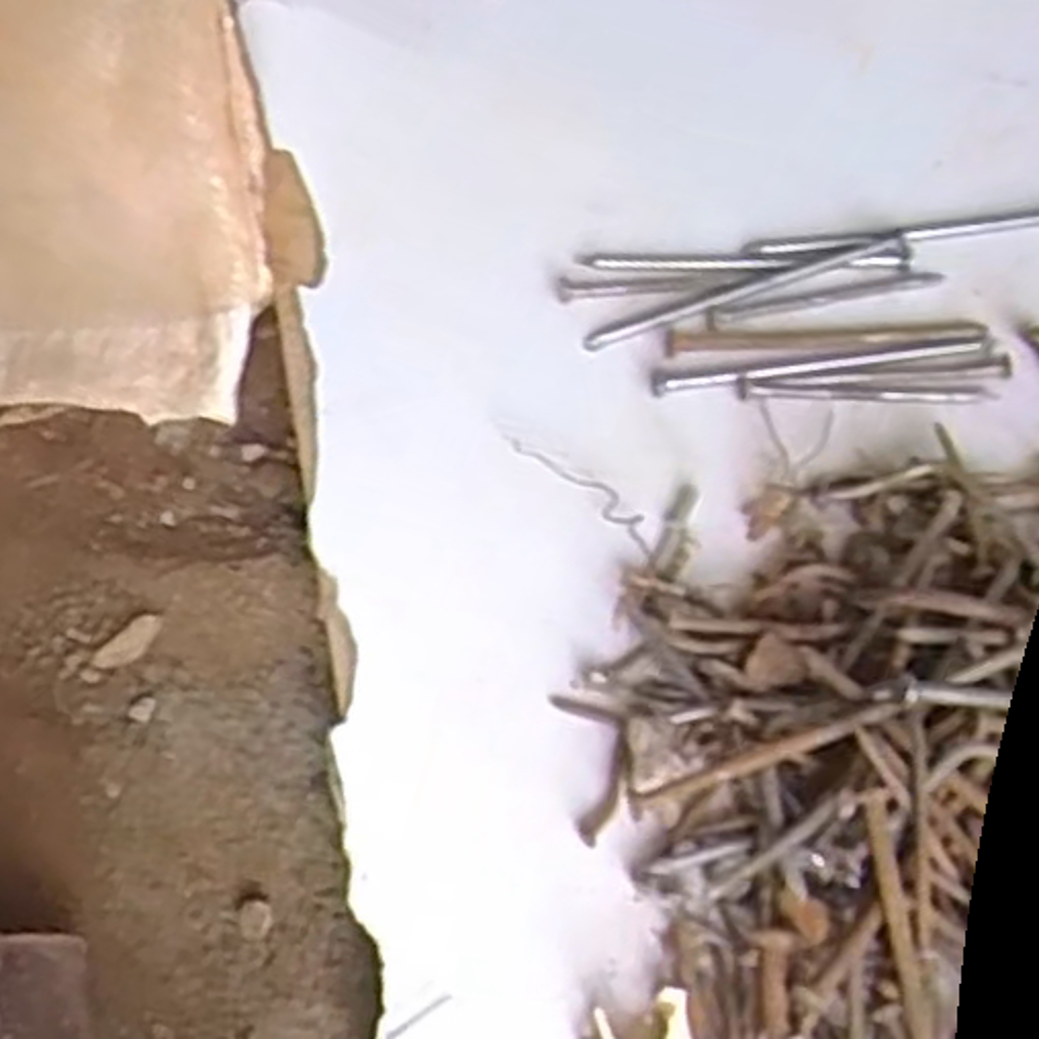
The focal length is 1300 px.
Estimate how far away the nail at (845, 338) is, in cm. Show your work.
Edges: (663, 342), (986, 332)
Actual span ≈ 9.8 cm
Span in the image = √((986 - 663)² + (342 - 332)²) = 323 px
Distance from the camera = focal length × actual span / span in the image = 1300 × 9.8 / 323 = 39.4 cm
